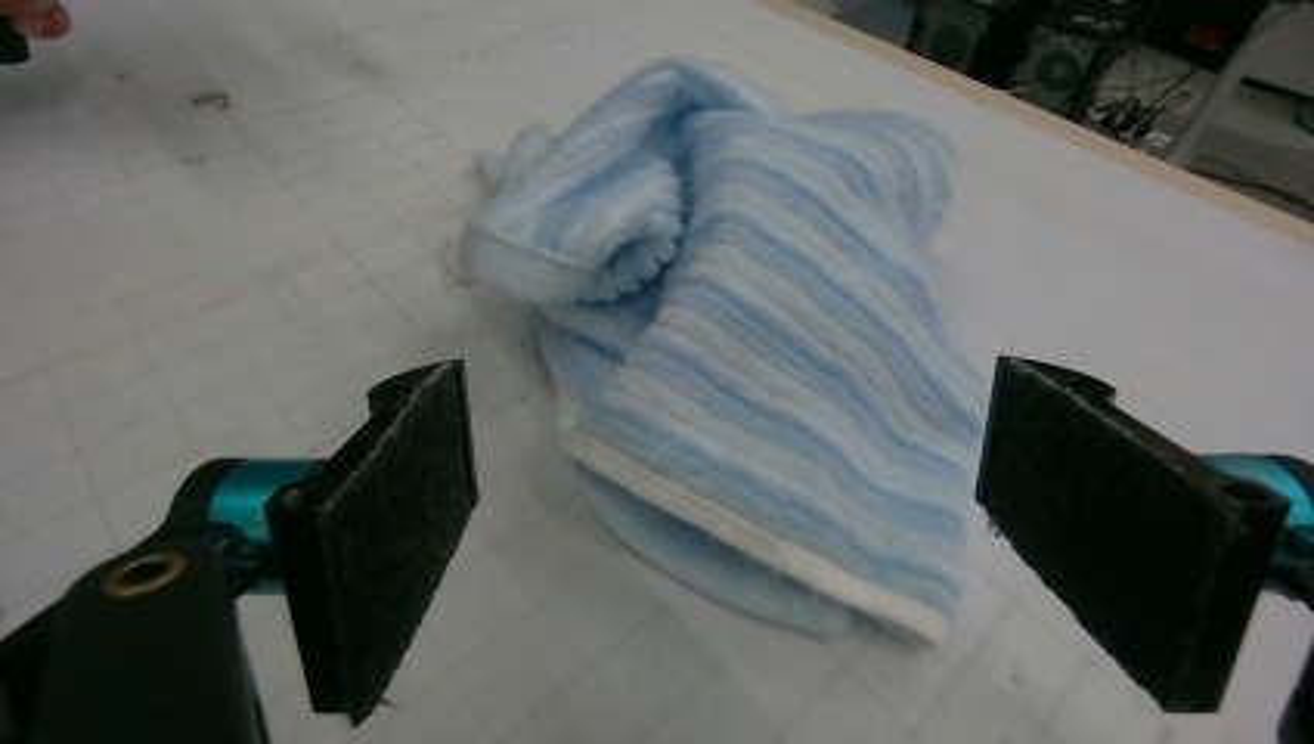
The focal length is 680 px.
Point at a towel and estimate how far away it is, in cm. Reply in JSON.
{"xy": [705, 227], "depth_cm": 17.1}
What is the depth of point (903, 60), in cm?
41.1
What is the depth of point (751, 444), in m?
0.163
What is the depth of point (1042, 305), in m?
0.258
